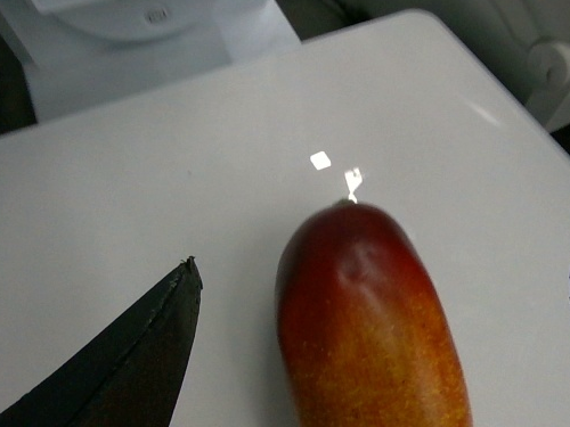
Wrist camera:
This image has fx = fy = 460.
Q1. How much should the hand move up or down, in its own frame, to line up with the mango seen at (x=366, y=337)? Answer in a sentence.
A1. The up/down offset of the mango seen at (x=366, y=337) from the tool axis, in the gripper's own frame, is 1.9 inches down.

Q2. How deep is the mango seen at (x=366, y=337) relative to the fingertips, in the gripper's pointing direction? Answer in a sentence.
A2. The gripper's remaining advance to be level with the mango seen at (x=366, y=337) is 0.8 inches.

